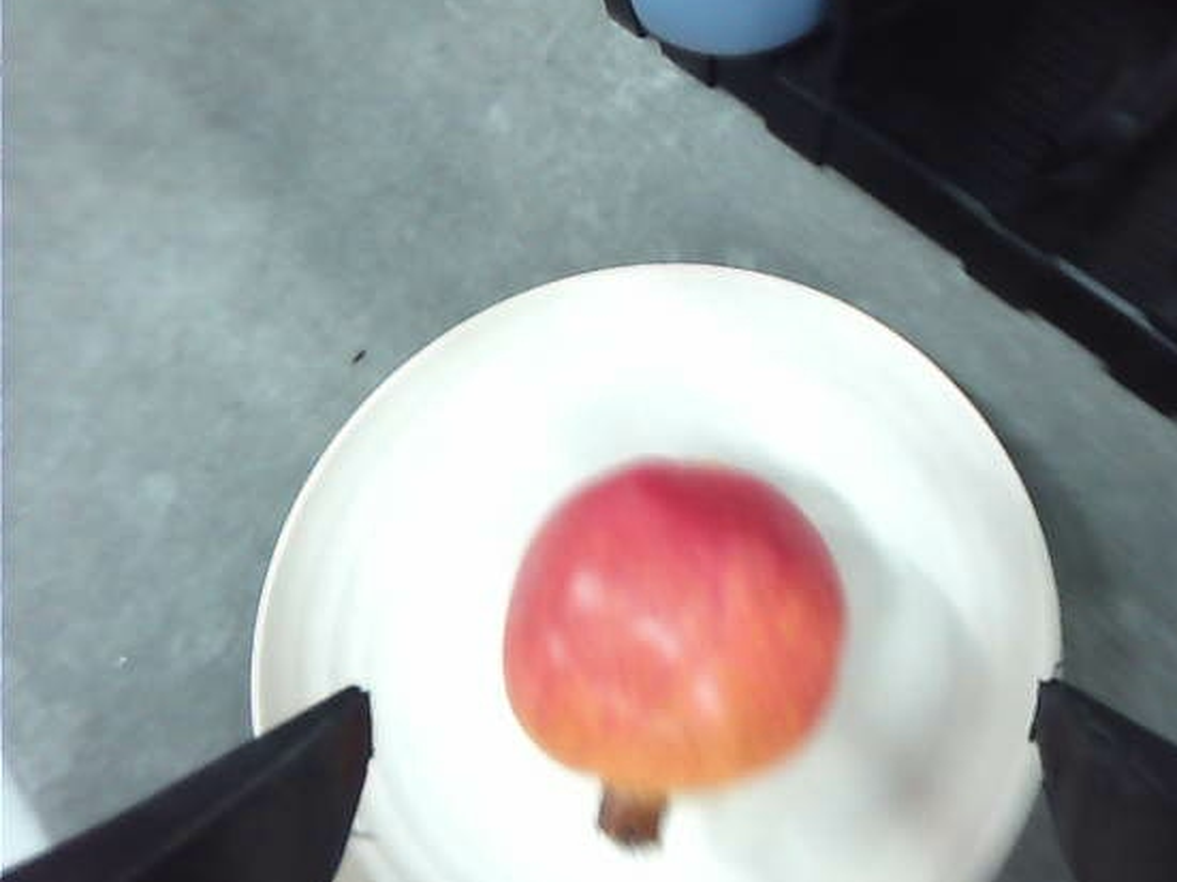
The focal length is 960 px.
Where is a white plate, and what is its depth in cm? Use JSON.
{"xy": [808, 880], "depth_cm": 23.4}
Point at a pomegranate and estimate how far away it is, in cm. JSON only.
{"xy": [676, 626], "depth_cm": 18.8}
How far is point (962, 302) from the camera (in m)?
0.281
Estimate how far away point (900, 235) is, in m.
0.290
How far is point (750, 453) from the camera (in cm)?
27.8
